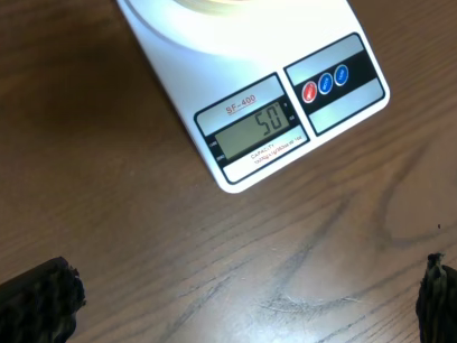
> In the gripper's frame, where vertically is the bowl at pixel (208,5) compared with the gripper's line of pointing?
up: 5.9 centimeters
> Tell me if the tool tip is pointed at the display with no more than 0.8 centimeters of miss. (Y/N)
N
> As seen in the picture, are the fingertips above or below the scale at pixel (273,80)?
below
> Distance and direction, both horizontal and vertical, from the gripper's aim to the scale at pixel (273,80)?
right: 1.5 centimeters, then up: 0.8 centimeters
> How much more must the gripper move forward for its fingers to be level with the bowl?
about 14.7 centimeters
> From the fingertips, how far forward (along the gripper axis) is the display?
about 16.8 centimeters
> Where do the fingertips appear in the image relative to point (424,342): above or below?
above
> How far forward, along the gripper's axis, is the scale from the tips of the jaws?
about 18.2 centimeters
